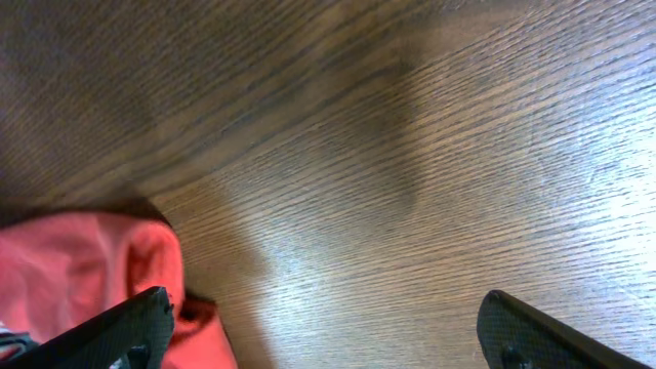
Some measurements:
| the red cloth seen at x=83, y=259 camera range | 20 cm |
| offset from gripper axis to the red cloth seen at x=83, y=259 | left by 15 cm, then down by 5 cm |
